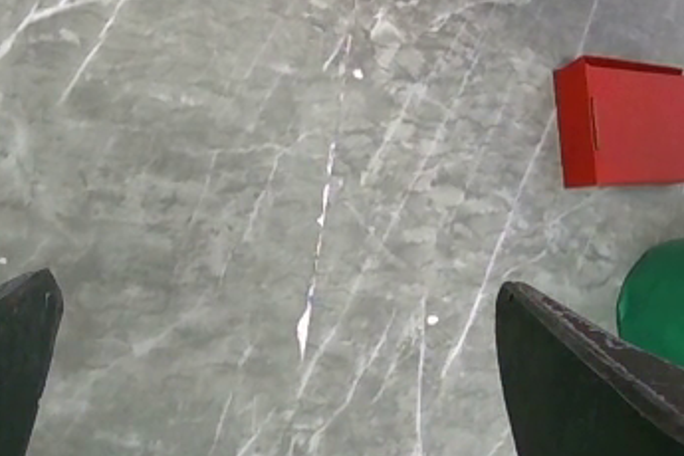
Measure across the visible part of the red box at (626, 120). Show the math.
Physical size: about 8.5 cm
Opposite edges: (625, 61), (628, 184)
Size in the image = sqrt((628 - 625)^2 + (184 - 61)^2) = 123 px
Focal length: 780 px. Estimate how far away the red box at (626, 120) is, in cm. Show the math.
Depth = focal length * physical size / size in the image = 780 * 8.5 / 123 = 53.9 cm
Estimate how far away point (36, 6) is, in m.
0.324
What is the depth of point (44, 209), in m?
0.318
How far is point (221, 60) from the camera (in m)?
0.373
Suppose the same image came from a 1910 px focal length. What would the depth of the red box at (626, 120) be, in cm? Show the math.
Depth = focal length * physical size / size in the image = 1910 * 8.5 / 123 = 132.0 cm
